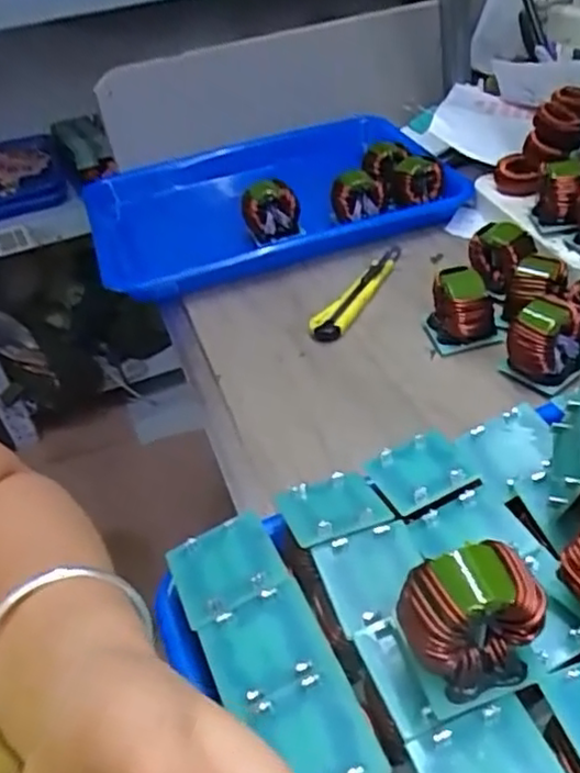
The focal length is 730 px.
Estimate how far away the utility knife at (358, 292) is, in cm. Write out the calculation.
Edge pixels: (310, 336), (401, 252)
Real size across the line of sight ≈ 9.9 cm
Apparent size = sqrt((401 - 310)^2 + (336 - 252)^2) = 124 px
Depth = focal length * real size / apparent size = 730 * 9.9 / 124 = 58.3 cm
